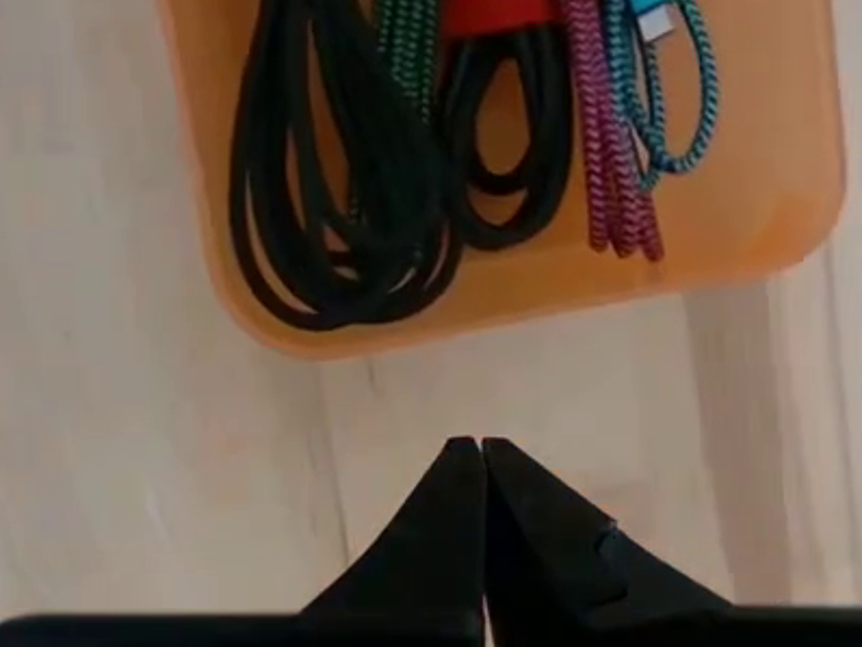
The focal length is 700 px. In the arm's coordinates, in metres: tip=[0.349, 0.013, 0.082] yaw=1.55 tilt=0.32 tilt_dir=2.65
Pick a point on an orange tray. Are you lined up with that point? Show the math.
Orange tray: at (769, 189)
Spot straight below the gripper: (405, 388)
Error right in the image ≈ 0.112 m
Error up in the image ≈ 0.058 m
Image right, in the arm's axes = (cos(yaw), sin(yaw)) = (cos(1.55), sin(1.55)) = (0.021, 1.000)
Image up, in the arm's axes = (-sin(yaw), cos(yaw)) = (-1.000, 0.021)
Move = error right × image right + error up × image up = 0.112 × (0.021, 1.000) + 0.058 × (-1.000, 0.021) = (-0.056, 0.113) m
Target = tip + move = (0.349, 0.013) + (-0.056, 0.113) = (0.293, 0.126) m
Distance to move = √((-0.056)² + 0.113²) = 0.126 m
Lined up (within 0.02 m)? 0.126 ≥ 0.02, so no
